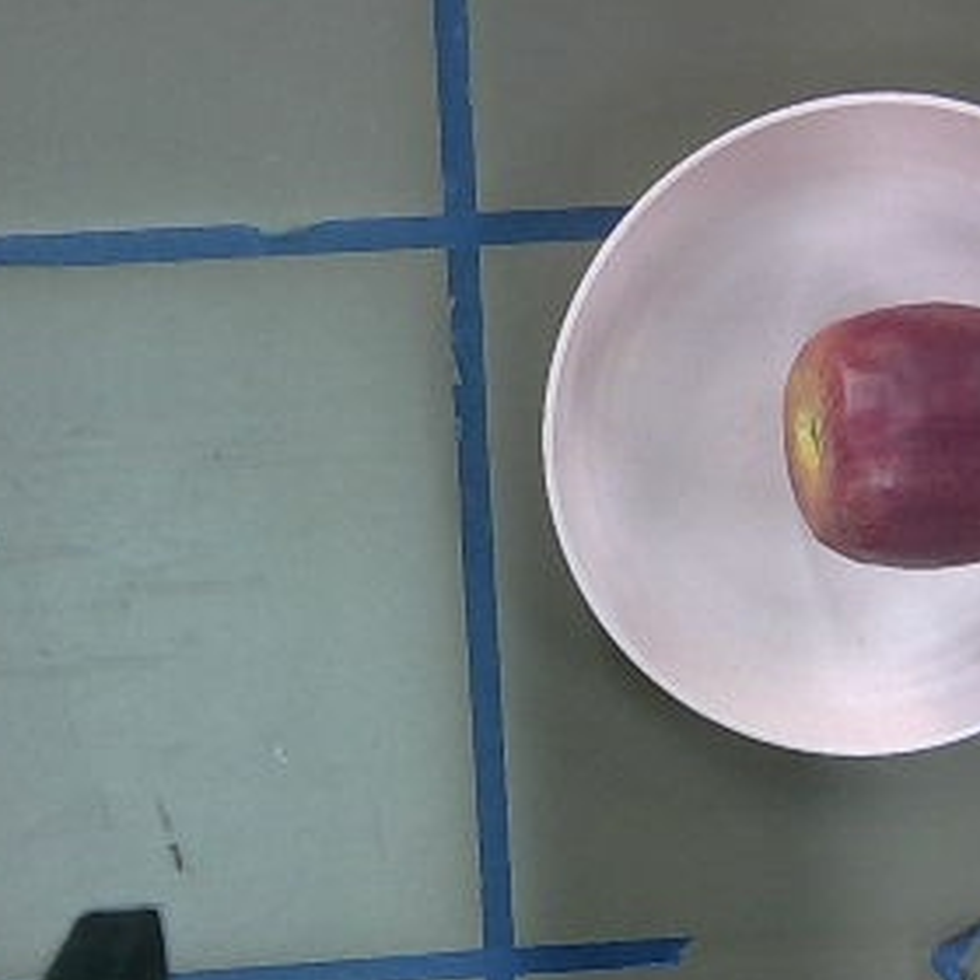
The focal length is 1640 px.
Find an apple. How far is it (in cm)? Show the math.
Pixel: (929, 435)
Edges: (924, 306), (924, 568)
Apparent size = 568 − 306 = 262 px
Physical size ≈ 7.1 cm
Depth = focal length × physical size ÷ apparent size = 1640 × 7.1 ÷ 262 = 44.4 cm
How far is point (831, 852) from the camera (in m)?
0.533
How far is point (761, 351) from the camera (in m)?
0.496
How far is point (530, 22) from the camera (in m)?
0.479
